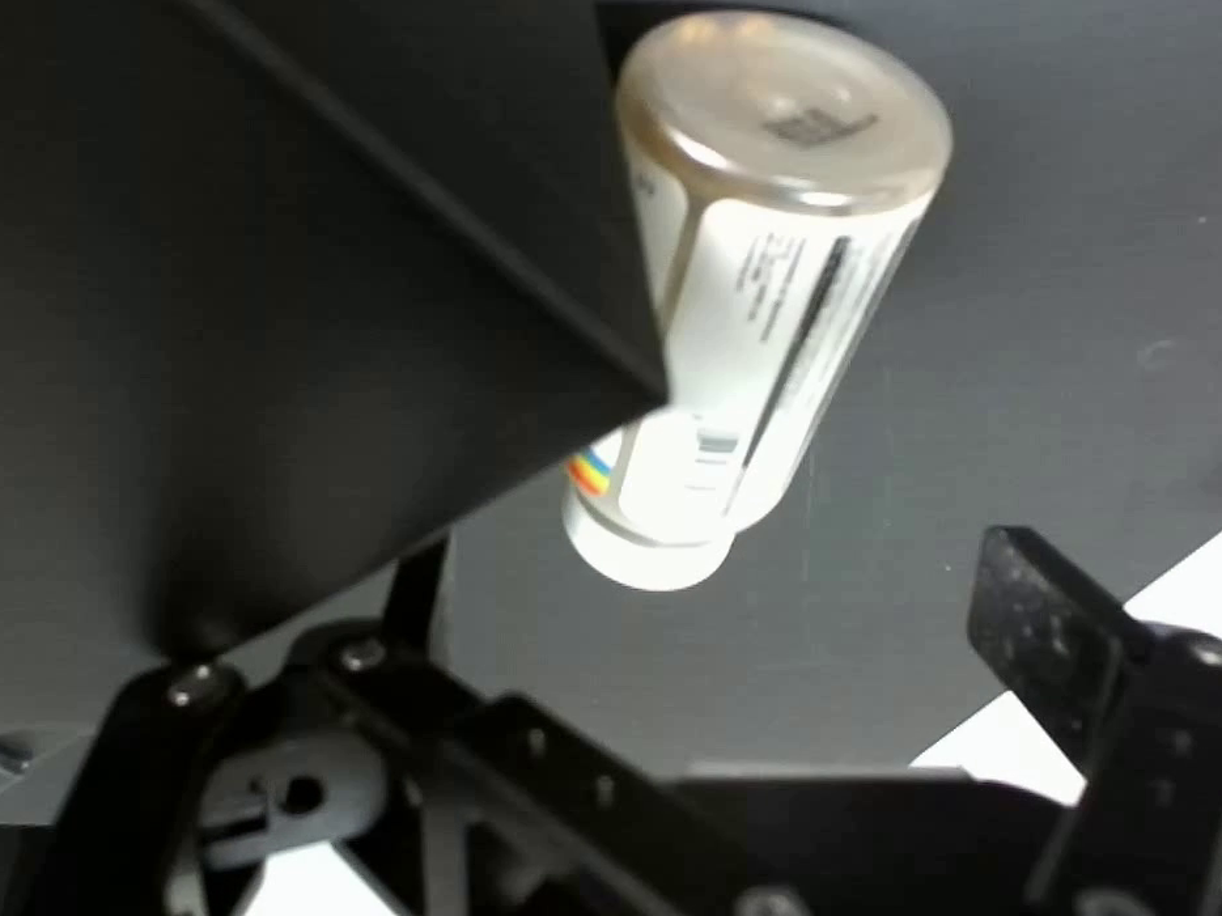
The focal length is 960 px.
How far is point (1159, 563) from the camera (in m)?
0.306
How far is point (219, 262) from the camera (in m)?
0.071
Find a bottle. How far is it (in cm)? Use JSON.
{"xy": [784, 128], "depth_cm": 14.5}
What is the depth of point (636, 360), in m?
0.087
